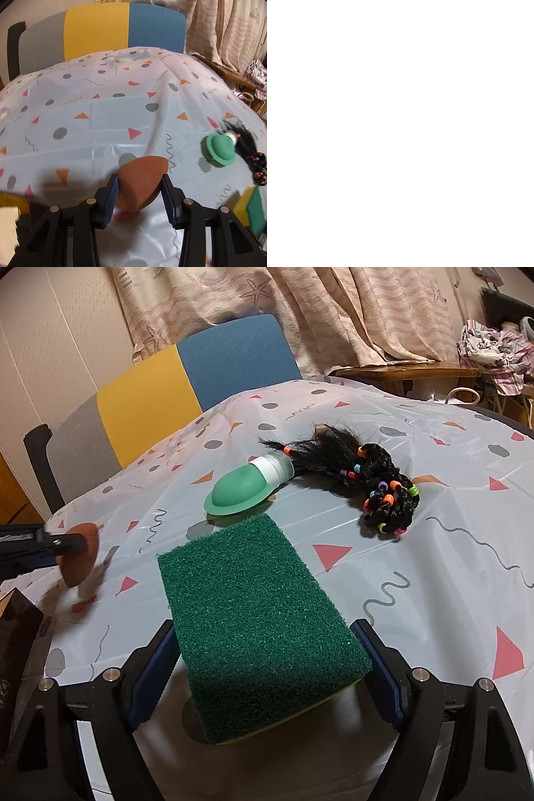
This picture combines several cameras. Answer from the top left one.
camera proximity the patterned tablecloth at pixel (93, 123) vs the brown egg-shaped makeup sponge at pixel (142, 181): The brown egg-shaped makeup sponge.
point (102, 66) distance to camera: 46.5 centimeters.
depth gap point (55, 71) vs point (188, 147): 18.0 centimeters.
point (215, 227) observed depth: 4.8 centimeters.
point (94, 121) depth (from camera): 23.4 centimeters.
